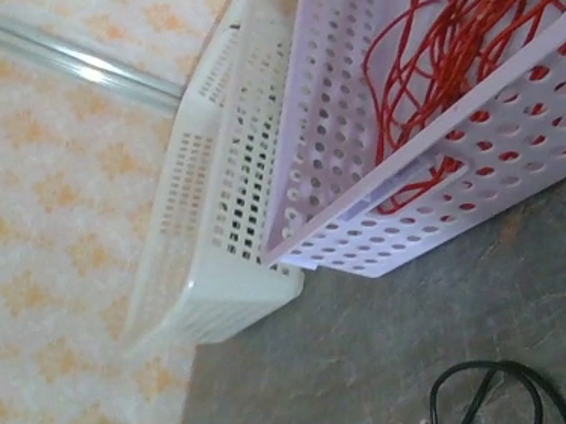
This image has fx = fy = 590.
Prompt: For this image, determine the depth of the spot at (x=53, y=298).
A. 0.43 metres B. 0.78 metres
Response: B. 0.78 metres

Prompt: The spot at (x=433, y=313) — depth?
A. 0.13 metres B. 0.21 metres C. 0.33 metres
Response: C. 0.33 metres

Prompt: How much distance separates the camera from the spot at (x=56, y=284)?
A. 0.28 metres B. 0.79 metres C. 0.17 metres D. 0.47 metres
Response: B. 0.79 metres

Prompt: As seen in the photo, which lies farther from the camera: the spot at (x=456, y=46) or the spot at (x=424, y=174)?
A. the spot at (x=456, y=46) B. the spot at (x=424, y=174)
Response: A. the spot at (x=456, y=46)

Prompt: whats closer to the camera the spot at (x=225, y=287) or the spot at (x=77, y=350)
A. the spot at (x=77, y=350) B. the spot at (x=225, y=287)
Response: B. the spot at (x=225, y=287)

